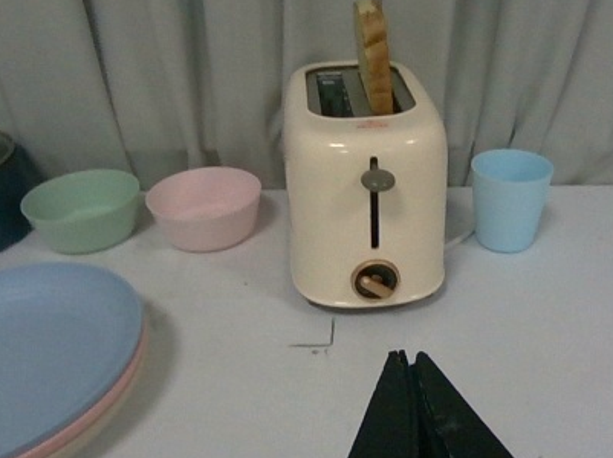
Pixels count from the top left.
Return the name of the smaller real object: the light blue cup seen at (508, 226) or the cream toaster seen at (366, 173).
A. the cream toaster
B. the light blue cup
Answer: B. the light blue cup
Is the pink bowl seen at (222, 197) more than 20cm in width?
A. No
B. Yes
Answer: A. No
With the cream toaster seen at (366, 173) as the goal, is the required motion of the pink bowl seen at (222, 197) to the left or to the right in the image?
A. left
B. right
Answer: B. right
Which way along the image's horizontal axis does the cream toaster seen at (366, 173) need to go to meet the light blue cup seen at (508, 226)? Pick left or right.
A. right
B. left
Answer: A. right
